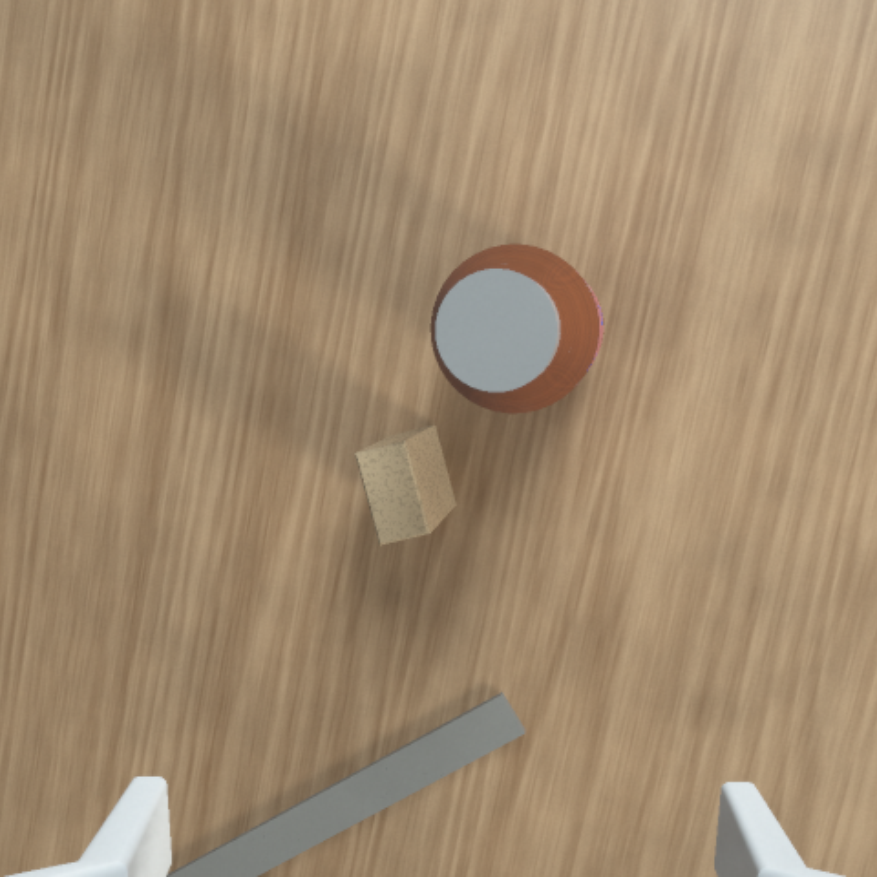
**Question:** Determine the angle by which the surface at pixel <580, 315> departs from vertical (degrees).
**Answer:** 22°.

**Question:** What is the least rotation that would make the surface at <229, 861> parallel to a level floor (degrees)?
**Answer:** 0°.

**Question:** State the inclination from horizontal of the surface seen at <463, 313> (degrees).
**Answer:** 0°.

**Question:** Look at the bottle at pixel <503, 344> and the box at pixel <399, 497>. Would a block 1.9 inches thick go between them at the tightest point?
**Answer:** No.

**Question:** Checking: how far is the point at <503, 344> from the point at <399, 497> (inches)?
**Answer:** 4.1 inches.

